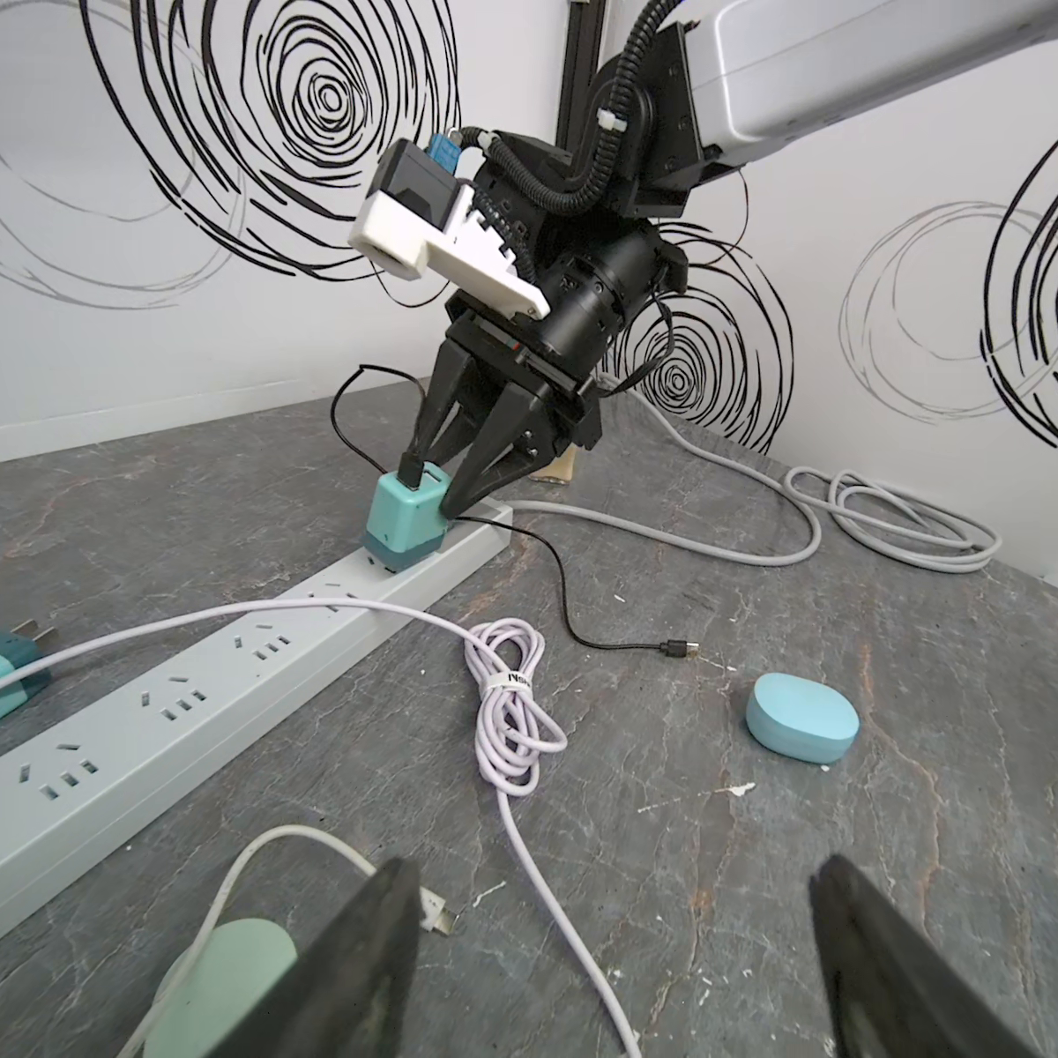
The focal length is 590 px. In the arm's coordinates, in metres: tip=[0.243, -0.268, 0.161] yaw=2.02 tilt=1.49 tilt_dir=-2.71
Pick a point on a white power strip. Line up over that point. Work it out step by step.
White power strip: at (9, 835)
Where the gripper would land: below the image
Error right in the image: about -0.184 m
Error up in the image: about 0.067 m
Image right, in the arm's axes = (cos(yaw), sin(yaw)) = (cos(2.02), sin(2.02)) = (-0.434, 0.901)
Image up, in the arm's axes = (-sin(yaw), cos(yaw)) = (-0.901, -0.434)
Move = error right * image right + error up * image up = -0.184 * (-0.434, 0.901) + 0.067 * (-0.901, -0.434) = (0.019, -0.195) m
Target = tip + move = (0.243, -0.268) + (0.019, -0.195) = (0.262, -0.463) m
Distance to move = sqrt(0.019^2 + (-0.195)^2) = 0.196 m
Lined up before moving (within 0.02 m)? 0.196 >= 0.02, so no
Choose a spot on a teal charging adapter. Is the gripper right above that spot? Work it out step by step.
Teal charging adapter: at (408, 526)
Where the gripper would land: below the image
Error right in the image: about -0.094 m
Error up in the image: about 0.219 m
Image right, in the arm's axes = (cos(yaw), sin(yaw)) = (cos(2.02), sin(2.02)) = (-0.434, 0.901)
Image up, in the arm's axes = (-sin(yaw), cos(yaw)) = (-0.901, -0.434)
Move = error right * image right + error up * image up = -0.094 * (-0.434, 0.901) + 0.219 * (-0.901, -0.434) = (-0.157, -0.180) m
Target = tip + move = (0.243, -0.268) + (-0.157, -0.180) = (0.086, -0.448) m
Distance to move = sqrt((-0.157)^2 + (-0.180)^2) = 0.239 m
Lined up (within 0.02 m)? 0.239 >= 0.02, so no
